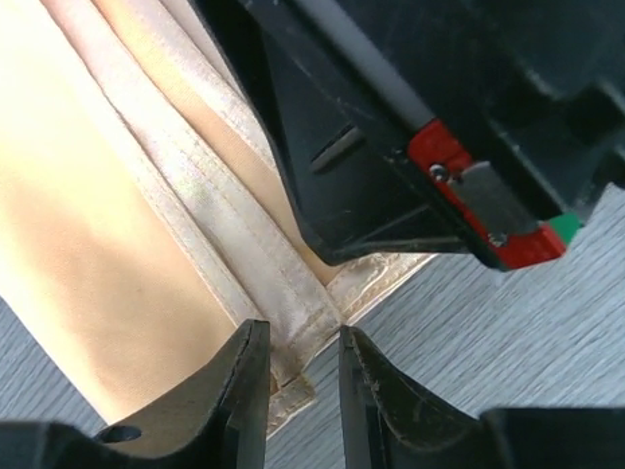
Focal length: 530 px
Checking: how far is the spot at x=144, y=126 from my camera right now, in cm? 15.2 centimetres
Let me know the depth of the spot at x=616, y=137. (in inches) 2.0 inches
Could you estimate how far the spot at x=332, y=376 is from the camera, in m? 0.162 metres
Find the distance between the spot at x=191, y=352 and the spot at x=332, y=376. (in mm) 44 millimetres
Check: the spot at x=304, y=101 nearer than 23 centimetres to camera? yes
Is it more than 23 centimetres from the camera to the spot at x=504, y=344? no
